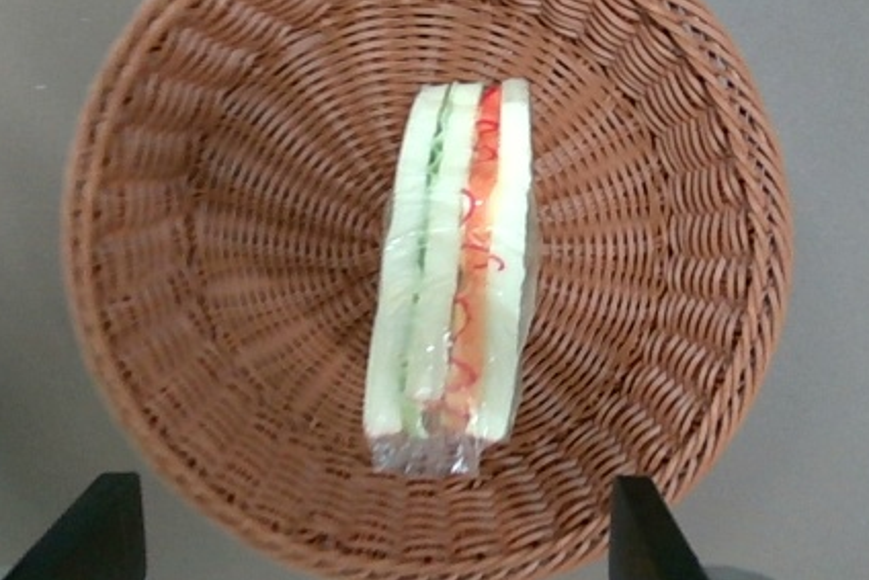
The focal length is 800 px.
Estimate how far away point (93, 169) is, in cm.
32.1
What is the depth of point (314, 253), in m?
0.361
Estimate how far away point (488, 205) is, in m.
0.285
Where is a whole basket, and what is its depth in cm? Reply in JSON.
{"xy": [242, 123], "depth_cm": 35.7}
